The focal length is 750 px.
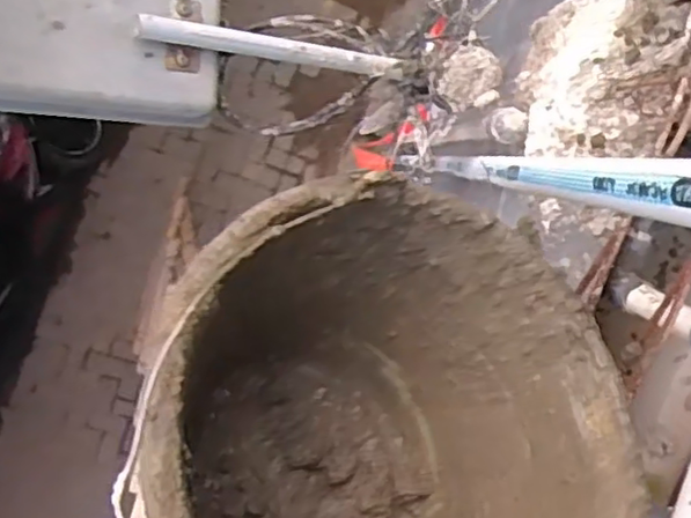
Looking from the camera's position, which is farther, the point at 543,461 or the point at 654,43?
the point at 654,43

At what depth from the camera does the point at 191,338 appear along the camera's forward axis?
299mm

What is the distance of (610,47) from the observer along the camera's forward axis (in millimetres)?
608

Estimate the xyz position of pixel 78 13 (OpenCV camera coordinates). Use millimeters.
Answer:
(-207, -192, 593)

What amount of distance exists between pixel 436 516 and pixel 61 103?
425 mm

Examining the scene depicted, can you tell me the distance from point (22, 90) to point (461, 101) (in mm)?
378

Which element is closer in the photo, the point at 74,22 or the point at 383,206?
the point at 383,206

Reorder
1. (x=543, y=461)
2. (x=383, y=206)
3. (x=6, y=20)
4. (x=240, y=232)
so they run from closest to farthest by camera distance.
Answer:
1. (x=240, y=232)
2. (x=383, y=206)
3. (x=543, y=461)
4. (x=6, y=20)

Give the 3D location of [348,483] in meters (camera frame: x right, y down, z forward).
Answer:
(0.003, 0.135, 0.455)

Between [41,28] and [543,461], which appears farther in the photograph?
[41,28]

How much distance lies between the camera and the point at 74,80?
60.2 centimetres

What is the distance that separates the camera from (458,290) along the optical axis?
0.444 meters

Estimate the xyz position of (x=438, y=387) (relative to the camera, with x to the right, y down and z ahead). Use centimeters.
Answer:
(6.0, 8.2, 47.7)

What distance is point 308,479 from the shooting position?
18.08 inches

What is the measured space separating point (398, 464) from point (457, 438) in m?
0.045

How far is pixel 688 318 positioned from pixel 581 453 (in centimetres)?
19.6

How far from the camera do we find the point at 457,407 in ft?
1.550

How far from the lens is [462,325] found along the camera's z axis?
45.4 cm

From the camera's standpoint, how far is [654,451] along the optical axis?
2.609 ft

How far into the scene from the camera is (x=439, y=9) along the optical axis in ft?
2.403

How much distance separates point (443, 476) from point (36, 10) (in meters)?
0.451

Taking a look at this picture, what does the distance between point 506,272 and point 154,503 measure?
233 millimetres

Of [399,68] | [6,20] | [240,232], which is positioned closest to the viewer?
[240,232]
